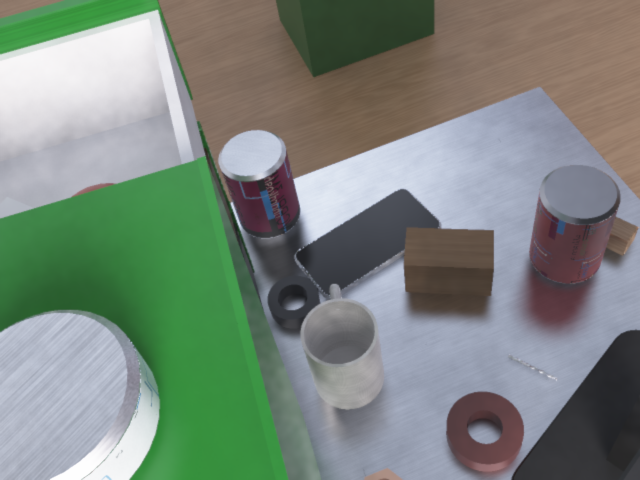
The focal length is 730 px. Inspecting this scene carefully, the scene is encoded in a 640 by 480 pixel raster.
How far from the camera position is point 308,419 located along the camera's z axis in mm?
713

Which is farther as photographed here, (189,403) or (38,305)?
(38,305)

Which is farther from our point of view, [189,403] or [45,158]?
[45,158]

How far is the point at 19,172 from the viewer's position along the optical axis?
23.72 inches

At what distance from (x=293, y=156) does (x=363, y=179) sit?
97.8 centimetres

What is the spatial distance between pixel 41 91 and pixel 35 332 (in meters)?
0.314

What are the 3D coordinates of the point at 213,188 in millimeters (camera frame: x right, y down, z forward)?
(-58, -28, 400)

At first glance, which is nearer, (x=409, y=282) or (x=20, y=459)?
(x=20, y=459)

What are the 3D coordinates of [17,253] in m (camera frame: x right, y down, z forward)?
(-0.162, 0.007, 0.392)

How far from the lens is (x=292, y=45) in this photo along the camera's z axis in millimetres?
2104

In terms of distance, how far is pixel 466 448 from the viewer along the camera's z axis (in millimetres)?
657

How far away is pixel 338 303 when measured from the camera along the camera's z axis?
684 mm

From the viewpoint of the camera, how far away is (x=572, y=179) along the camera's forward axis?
70.5 centimetres

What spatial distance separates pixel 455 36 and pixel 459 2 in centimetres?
15.2

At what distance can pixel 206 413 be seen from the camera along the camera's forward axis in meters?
0.322

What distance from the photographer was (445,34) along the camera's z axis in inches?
80.51

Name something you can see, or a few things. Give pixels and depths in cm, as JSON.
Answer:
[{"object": "mug", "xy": [341, 343], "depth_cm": 74.5}, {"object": "block", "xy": [621, 236], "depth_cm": 76.0}]

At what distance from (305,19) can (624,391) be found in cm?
140.6
